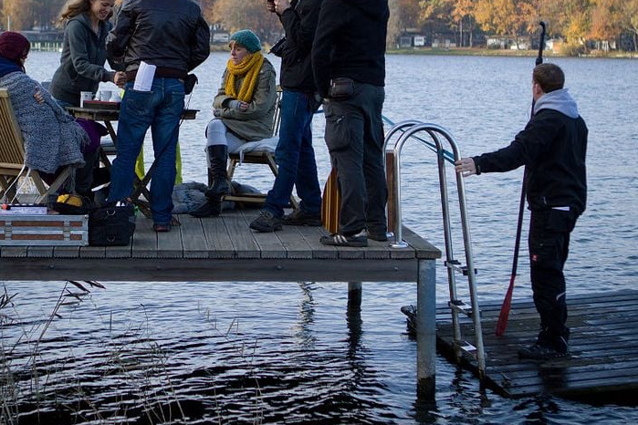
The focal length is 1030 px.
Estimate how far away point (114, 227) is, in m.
6.461
